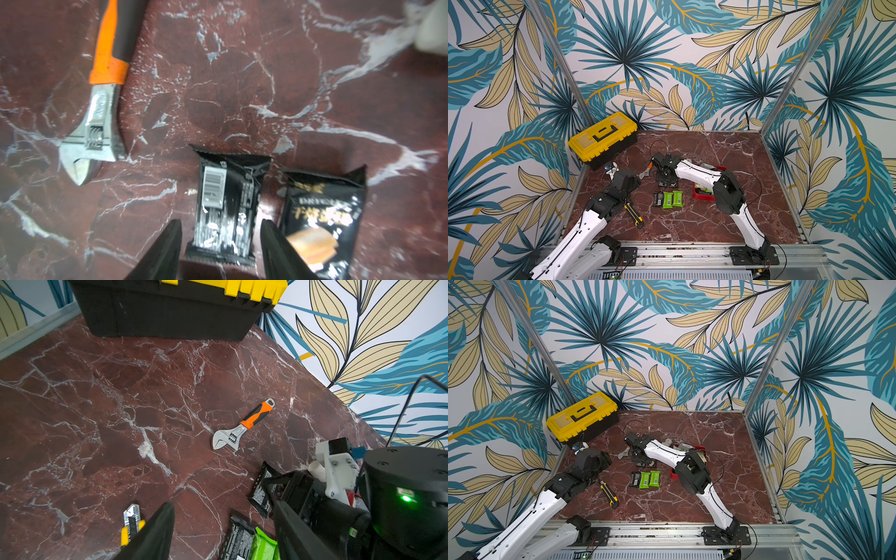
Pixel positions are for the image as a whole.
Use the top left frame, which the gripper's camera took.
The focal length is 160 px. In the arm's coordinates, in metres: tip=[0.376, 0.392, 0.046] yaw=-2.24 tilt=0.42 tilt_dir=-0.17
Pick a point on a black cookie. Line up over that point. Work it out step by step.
Black cookie: pixel (225, 206)
Going straight down, the gripper lands at: (225, 213)
Gap right in the image ≈ -0.001 m
Gap up in the image ≈ 0.006 m
Image right, in the arm's axes = (cos(yaw), sin(yaw)) = (cos(-2.24), sin(-2.24)) = (-0.620, -0.784)
Image up, in the arm's axes = (-sin(yaw), cos(yaw)) = (0.784, -0.620)
Move = gap right × image right + gap up × image up = -0.001 × (-0.620, -0.784) + 0.006 × (0.784, -0.620) = (0.005, -0.003) m
New position = tip + move = (0.376, 0.392) + (0.005, -0.003) = (0.381, 0.389) m
Distance to move = √(0.005² + (-0.003)²) = 0.006 m
Lined up before the move (within 0.02 m)? 0.006 < 0.02, so yes
